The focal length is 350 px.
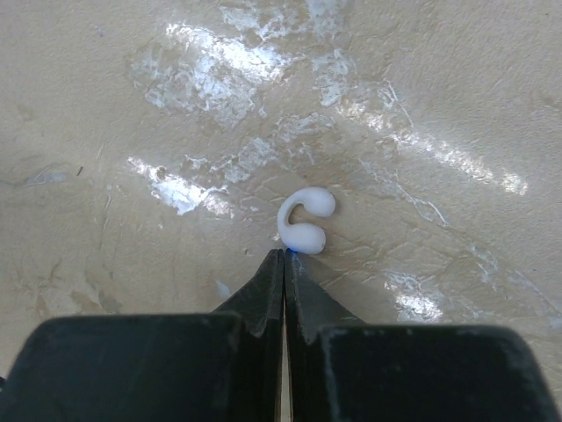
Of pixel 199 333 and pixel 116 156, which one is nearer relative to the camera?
pixel 199 333

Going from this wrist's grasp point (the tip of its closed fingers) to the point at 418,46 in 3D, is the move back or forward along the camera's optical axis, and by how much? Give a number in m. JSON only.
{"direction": "back", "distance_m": 0.018}

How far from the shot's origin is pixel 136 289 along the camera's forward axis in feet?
0.547

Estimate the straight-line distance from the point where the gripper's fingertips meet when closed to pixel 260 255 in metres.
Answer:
0.012

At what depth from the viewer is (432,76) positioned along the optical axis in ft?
0.433

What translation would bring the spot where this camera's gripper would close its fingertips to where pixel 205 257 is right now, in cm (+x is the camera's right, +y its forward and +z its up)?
(-3.7, 0.9, -0.1)

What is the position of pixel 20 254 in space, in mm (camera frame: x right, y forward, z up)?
(-137, 174, -19)

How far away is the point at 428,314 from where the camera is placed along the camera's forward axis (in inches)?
5.76

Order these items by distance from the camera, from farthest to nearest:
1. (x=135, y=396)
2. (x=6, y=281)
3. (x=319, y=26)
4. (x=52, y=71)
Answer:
(x=6, y=281) > (x=52, y=71) > (x=319, y=26) > (x=135, y=396)

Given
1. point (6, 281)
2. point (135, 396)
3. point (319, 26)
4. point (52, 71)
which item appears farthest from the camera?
point (6, 281)

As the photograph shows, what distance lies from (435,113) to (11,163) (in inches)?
7.73

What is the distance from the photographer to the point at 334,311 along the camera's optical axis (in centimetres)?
8.3

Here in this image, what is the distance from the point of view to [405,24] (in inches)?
5.15

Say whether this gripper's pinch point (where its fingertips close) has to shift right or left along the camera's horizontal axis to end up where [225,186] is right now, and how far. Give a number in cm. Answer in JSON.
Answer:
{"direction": "left", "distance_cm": 2.6}

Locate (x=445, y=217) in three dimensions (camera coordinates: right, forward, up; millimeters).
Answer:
(64, 139, 0)

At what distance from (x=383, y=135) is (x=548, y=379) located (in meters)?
0.123

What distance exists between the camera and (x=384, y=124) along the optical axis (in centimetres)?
13.8

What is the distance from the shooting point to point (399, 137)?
137mm

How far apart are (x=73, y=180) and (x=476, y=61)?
182 mm

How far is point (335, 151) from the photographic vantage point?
14.2 cm

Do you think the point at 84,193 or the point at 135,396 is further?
the point at 84,193

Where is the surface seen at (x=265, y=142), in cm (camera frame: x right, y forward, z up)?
(-0.9, 14.6, 3.1)

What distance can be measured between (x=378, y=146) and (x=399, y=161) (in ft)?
0.033

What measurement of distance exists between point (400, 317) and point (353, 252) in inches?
1.38

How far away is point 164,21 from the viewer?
145 millimetres

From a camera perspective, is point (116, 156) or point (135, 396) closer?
point (135, 396)
